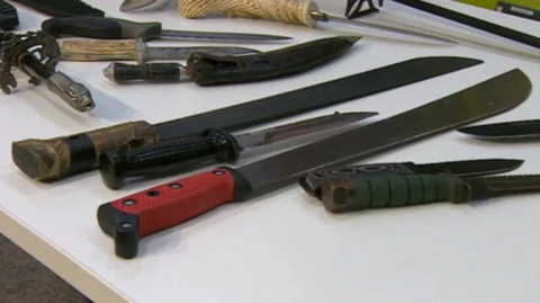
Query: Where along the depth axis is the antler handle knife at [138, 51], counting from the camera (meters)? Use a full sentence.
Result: Seen from the camera, the antler handle knife at [138, 51] lies at a depth of 1.490 meters.
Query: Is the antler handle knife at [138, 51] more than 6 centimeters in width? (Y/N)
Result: N
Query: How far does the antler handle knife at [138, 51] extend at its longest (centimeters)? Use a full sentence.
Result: In real life, the antler handle knife at [138, 51] is about 27.0 centimeters long.
